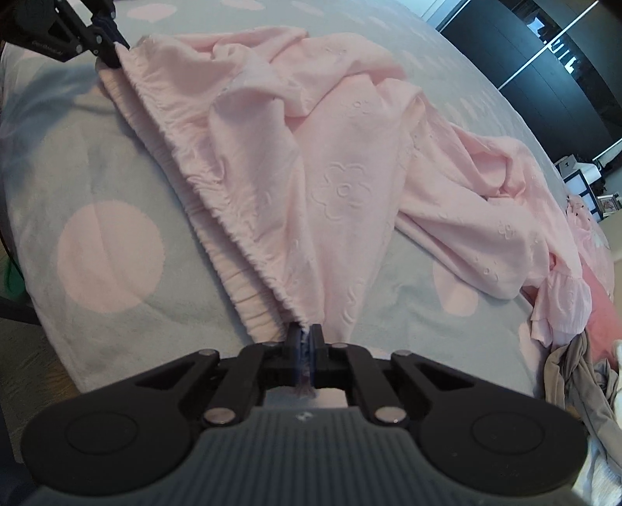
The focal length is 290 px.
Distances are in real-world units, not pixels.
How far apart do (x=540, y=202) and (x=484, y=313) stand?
22.5 cm

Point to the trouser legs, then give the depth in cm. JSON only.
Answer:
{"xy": [486, 202], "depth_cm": 25.0}

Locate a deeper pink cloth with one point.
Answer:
(599, 288)

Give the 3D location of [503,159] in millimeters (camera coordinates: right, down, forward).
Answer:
(271, -141, 317)

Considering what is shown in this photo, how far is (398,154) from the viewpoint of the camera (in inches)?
8.28

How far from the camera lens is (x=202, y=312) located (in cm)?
15.7

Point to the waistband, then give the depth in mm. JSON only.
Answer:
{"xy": [218, 218], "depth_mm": 150}

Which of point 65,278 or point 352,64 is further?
point 352,64

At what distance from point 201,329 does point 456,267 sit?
0.231 meters

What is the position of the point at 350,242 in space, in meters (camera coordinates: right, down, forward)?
(0.025, -0.011, 0.166)

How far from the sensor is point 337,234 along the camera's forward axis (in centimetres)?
16.6

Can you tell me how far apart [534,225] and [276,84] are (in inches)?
11.87

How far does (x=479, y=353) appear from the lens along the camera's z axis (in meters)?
0.240

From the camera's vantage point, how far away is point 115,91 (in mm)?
165

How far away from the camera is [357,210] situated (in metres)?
0.171

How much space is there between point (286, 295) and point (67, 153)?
0.188m

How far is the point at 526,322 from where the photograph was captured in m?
0.306

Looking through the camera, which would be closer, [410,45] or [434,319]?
[434,319]

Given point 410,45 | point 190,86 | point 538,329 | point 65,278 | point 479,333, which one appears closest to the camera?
point 65,278

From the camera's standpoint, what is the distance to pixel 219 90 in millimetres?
168
